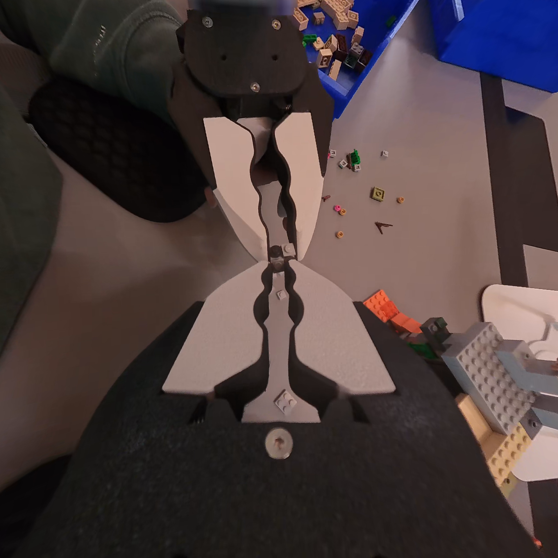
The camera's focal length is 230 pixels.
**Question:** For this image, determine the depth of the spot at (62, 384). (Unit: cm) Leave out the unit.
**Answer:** 19.6

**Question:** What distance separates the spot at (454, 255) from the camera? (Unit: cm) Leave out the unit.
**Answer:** 31.4

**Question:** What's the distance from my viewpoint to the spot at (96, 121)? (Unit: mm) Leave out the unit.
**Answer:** 228

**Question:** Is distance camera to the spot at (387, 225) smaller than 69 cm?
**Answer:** Yes

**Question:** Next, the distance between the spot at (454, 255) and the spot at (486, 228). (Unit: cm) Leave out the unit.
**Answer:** 7.7

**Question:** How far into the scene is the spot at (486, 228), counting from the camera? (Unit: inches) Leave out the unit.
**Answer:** 13.2

